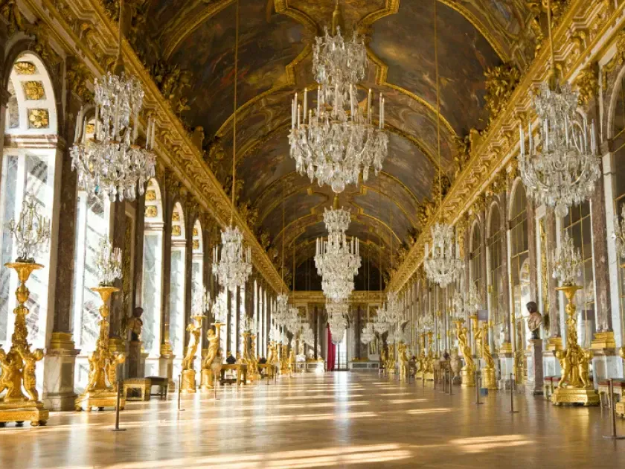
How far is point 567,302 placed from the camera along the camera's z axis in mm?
13307

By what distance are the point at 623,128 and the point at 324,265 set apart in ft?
25.7

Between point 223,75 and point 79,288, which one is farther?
point 223,75

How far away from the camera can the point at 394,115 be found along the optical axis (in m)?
25.3

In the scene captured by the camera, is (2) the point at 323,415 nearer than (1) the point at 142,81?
Yes

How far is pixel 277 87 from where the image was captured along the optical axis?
74.8 feet

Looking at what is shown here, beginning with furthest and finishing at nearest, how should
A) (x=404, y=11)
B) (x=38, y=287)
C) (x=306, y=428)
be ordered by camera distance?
(x=404, y=11) → (x=38, y=287) → (x=306, y=428)

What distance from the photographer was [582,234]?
12.9m

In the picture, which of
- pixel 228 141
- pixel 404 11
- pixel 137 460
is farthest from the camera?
pixel 228 141

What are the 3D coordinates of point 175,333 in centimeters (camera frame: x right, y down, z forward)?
(-392, 285, 2060)

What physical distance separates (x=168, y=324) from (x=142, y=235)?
11.6 feet

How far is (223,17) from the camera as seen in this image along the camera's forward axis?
1747 centimetres

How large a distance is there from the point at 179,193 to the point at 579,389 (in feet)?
40.6

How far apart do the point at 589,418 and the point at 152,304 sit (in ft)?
40.1

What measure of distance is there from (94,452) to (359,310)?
5113cm

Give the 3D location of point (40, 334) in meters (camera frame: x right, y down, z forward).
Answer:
(-4.16, 1.54, 11.18)

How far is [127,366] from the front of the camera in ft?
50.1

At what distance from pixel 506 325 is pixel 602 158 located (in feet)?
25.6

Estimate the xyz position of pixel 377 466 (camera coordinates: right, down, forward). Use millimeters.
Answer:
(470, 1668, 5069)

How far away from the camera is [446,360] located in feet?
75.8

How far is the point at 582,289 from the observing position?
12.8 metres

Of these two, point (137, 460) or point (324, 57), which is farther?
point (324, 57)

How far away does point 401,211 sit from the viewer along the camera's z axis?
36978mm
